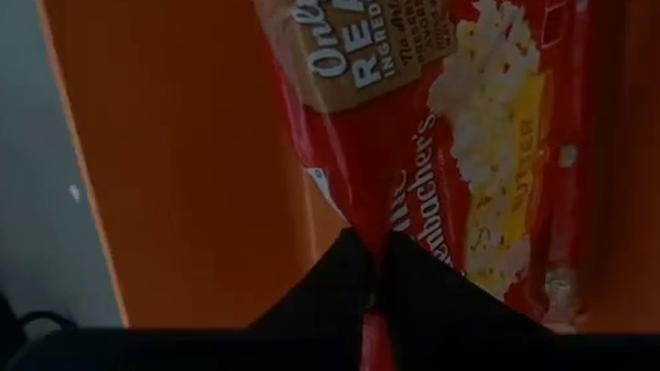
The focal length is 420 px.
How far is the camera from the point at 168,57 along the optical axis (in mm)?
158

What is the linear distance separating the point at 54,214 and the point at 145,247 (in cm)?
160.6

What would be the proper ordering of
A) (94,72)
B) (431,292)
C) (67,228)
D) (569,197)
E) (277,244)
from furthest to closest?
1. (67,228)
2. (277,244)
3. (569,197)
4. (94,72)
5. (431,292)

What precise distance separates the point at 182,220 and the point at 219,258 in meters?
0.03

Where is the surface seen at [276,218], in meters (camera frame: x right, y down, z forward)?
(-0.029, 0.018, 0.233)

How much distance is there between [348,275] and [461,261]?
65 mm

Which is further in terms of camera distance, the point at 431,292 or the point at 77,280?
the point at 77,280

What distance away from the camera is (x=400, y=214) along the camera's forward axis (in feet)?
0.35

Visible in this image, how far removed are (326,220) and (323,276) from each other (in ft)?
0.59

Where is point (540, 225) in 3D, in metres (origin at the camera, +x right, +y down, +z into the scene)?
(0.085, 0.016, 0.167)

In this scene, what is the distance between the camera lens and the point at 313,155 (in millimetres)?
91

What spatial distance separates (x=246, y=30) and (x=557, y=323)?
0.653 feet

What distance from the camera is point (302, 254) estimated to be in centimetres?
25.8

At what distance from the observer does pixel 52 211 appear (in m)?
1.48

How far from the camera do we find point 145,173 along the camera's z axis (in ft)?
0.50

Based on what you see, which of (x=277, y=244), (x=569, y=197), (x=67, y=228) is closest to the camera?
(x=569, y=197)

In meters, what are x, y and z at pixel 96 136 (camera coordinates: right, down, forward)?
(-0.075, -0.016, 0.136)

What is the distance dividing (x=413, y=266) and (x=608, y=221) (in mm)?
147

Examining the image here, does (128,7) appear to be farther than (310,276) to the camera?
Yes

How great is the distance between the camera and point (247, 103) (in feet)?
0.67

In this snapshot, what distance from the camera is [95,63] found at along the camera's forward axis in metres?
0.13

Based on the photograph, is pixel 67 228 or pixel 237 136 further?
pixel 67 228

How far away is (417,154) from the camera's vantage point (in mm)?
105
